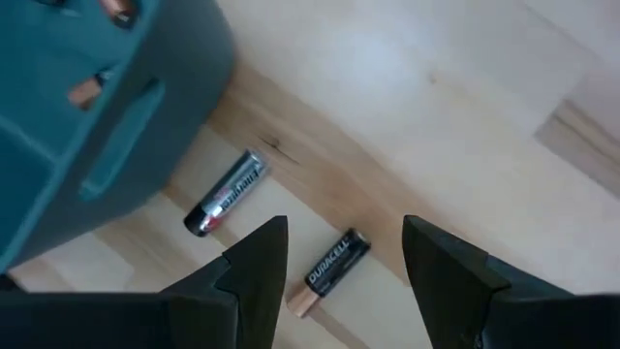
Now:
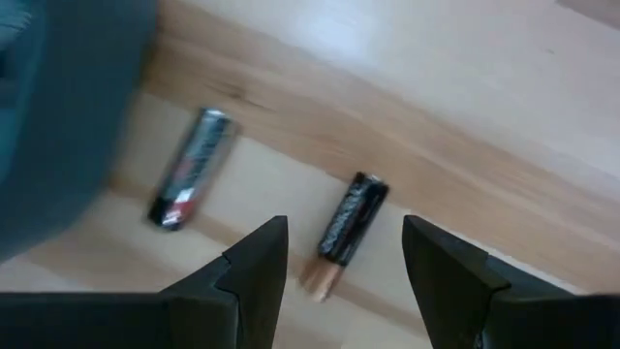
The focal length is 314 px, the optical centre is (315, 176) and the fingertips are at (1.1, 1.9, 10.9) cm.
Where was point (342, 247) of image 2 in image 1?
[323, 283]
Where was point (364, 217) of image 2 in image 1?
[345, 265]
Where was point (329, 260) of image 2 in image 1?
[312, 289]
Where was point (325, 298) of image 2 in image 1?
[303, 316]
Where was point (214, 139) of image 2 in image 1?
[251, 175]
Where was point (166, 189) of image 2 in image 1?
[204, 204]
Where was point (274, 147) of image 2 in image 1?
[292, 192]
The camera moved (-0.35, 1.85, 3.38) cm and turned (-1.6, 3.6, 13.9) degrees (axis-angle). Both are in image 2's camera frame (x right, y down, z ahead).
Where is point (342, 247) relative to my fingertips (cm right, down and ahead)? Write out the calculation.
Same point in image 1: (323, 283)
Lens distortion: small
Corrected for the turn = (323, 283) rotated by (1.6, -3.6, -13.9) degrees = (328, 271)
Parallax in y = 271 - 247 = 24 px
Pixels from centre = 271 - 176 = 95 px
Depth = (focal length × move down - pixels from centre × move ahead) / parallax = (314 × 1.85 - 95 × 3.38) / 24 = (580.9 - 321.1) / 24 = 259.8 / 24 = 10.8 cm
Right of the camera = (x - centre x) × depth / focal length = (342 - 315) × 10.8 / 314 = 0.9 cm
Down from the camera = (y - centre y) × depth / focal length = (247 - 176) × 10.8 / 314 = 2.4 cm
From the fingertips = (right, down, depth) - fingertips = (0.9, 2.4, 10.8) - (1.1, 1.9, 10.9) = (-0.2, 0.5, -0.1) cm
Is that point where the fingertips would close? yes
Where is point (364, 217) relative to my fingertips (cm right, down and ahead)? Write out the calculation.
Same point in image 1: (345, 265)
Lens distortion: small
Corrected for the turn = (345, 265) rotated by (1.6, -3.6, -13.9) degrees = (344, 248)
Parallax in y = 248 - 217 = 31 px
Pixels from centre = 248 - 176 = 72 px
Depth = (focal length × move down - pixels from centre × move ahead) / parallax = (314 × 1.85 - 72 × 3.38) / 31 = (580.9 - 243.36) / 31 = 337.54 / 31 = 10.9 cm
Right of the camera = (x - centre x) × depth / focal length = (364 - 315) × 10.9 / 314 = 1.7 cm
Down from the camera = (y - centre y) × depth / focal length = (217 - 176) × 10.9 / 314 = 1.4 cm
From the fingertips = (right, down, depth) - fingertips = (1.7, 1.4, 10.9) - (1.1, 1.9, 10.9) = (0.6, -0.5, 0.0) cm
Is that point where the fingertips would close? yes
